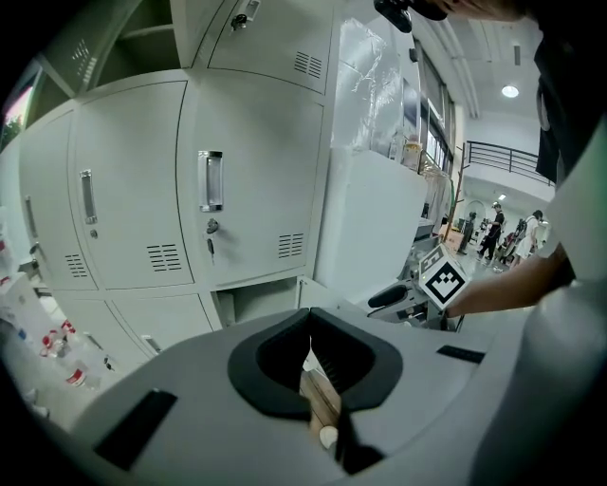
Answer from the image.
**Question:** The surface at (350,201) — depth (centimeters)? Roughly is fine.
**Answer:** About 35 centimeters.

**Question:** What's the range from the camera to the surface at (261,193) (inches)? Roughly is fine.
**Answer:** About 11 inches.

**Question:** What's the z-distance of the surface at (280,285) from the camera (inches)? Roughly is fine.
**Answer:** About 27 inches.

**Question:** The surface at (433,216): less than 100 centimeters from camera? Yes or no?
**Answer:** No.

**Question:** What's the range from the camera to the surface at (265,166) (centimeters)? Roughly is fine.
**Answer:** About 27 centimeters.

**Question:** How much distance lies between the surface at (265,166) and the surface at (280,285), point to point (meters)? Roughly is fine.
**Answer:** About 0.57 meters.

